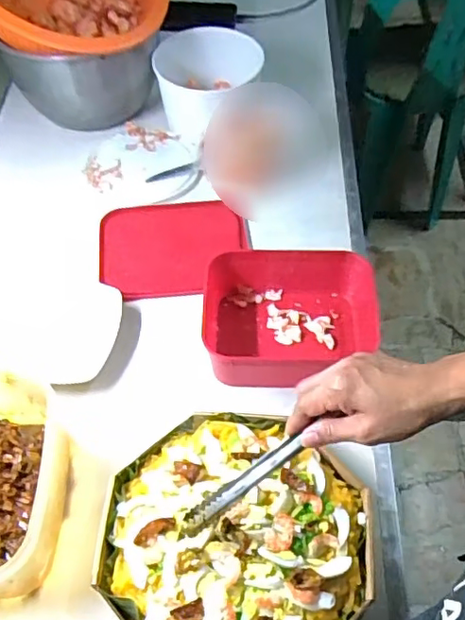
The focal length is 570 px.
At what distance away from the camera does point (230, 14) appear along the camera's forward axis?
122.8cm

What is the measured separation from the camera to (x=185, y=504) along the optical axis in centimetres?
51.5

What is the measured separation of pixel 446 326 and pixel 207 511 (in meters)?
1.24

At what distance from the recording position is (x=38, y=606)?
510mm

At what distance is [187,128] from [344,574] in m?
0.69

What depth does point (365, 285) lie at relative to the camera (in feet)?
2.35

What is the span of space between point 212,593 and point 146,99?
2.561 ft

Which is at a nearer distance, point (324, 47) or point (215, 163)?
point (215, 163)

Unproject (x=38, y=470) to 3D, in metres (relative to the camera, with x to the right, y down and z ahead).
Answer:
(-0.203, 0.171, 0.578)

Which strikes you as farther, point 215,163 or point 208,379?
point 215,163

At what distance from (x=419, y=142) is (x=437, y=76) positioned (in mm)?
618

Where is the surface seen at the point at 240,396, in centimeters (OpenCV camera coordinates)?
(1.0, 11.4, 71.0)

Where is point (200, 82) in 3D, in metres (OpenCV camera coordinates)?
(-0.052, -0.364, 1.022)

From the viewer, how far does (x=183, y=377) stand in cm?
72.2

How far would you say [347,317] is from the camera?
715 mm

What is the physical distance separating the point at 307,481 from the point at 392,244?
52.03 inches

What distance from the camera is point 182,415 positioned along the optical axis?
697 mm

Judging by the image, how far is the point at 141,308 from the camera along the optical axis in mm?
742

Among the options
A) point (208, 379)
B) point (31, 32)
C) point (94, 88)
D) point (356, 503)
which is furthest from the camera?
point (94, 88)

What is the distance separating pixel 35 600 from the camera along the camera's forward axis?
0.51 m

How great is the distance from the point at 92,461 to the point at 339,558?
0.29 m

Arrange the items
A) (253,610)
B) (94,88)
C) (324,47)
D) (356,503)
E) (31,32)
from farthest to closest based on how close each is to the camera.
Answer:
1. (324,47)
2. (94,88)
3. (31,32)
4. (356,503)
5. (253,610)

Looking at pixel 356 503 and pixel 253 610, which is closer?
pixel 253 610
